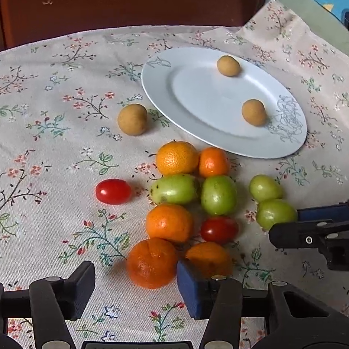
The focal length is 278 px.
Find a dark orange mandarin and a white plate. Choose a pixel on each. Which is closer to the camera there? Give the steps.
Dark orange mandarin: at (151, 267), depth ≈ 16.3 cm
White plate: at (196, 99), depth ≈ 28.9 cm
Comparison: 16.3 < 28.9
Answer: dark orange mandarin
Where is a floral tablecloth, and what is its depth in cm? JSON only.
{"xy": [7, 151], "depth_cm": 22.8}
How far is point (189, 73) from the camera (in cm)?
31.7
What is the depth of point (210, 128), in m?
0.259
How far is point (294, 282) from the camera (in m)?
0.185
